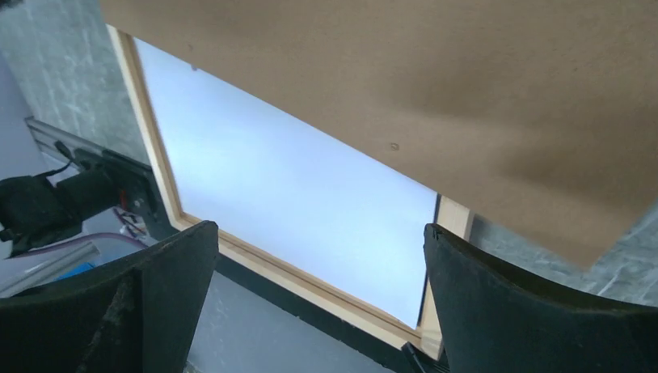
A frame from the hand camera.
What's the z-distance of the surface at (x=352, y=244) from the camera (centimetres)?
28.9 cm
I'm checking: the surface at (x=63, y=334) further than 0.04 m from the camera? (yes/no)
yes
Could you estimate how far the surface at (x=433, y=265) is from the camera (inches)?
5.2 in
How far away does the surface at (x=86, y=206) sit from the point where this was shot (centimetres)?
47.5 cm
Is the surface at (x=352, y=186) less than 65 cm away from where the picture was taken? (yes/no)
yes
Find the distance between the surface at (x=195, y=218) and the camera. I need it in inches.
16.7 in
